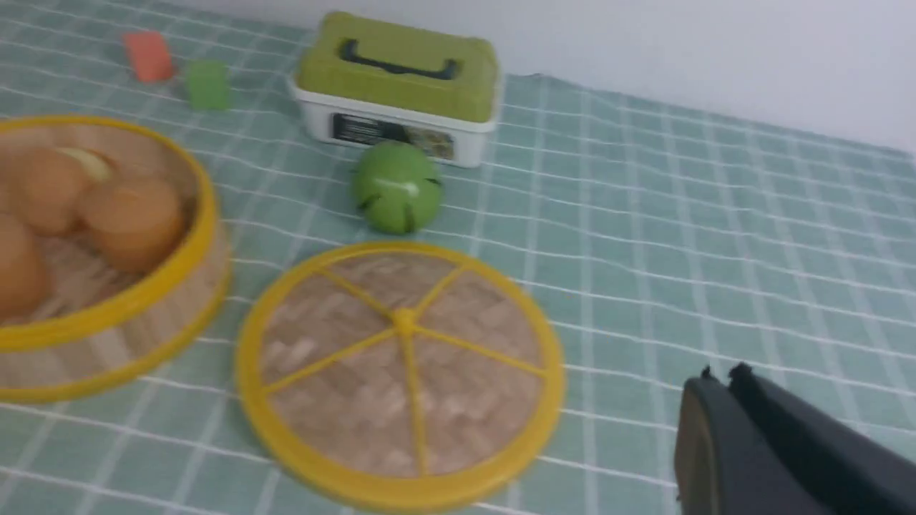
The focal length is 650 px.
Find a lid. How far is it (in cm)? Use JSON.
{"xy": [383, 63], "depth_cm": 60.8}
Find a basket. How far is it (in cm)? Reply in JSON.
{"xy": [116, 322], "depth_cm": 40.1}
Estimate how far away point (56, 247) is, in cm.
47.8
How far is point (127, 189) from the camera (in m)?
0.454
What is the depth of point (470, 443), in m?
0.403
